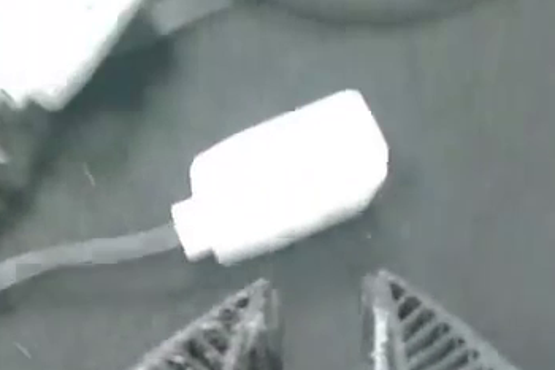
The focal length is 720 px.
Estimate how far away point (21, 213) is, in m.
0.195
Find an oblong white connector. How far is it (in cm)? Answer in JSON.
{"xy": [287, 177], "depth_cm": 18.3}
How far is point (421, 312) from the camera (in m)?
0.119
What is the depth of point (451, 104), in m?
0.234
